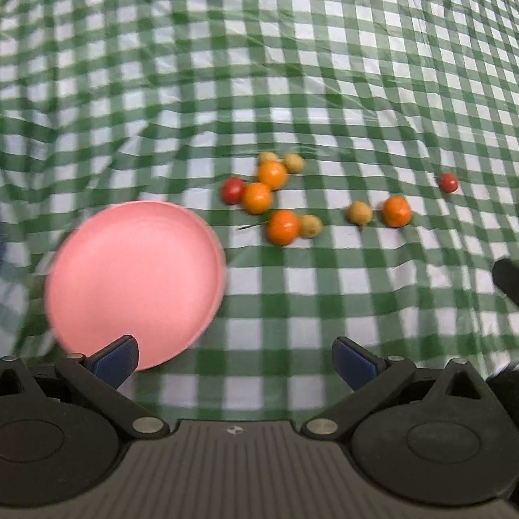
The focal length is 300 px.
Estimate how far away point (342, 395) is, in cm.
27.2
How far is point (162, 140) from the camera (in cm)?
43.3
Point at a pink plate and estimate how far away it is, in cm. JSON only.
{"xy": [141, 271], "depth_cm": 33.4}
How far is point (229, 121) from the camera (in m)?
0.454
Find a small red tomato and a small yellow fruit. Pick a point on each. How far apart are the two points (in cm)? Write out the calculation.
Small red tomato: pixel (232, 190), depth ≈ 37.4 cm
Small yellow fruit: pixel (310, 224), depth ≈ 35.1 cm
Offset in the image plane ≈ 10.5 cm
Depth offset = 37.4 - 35.1 = 2.3 cm
Distance = √(offset in the image plane² + depth offset²) = √(10.5² + 2.3²) = 10.7 cm
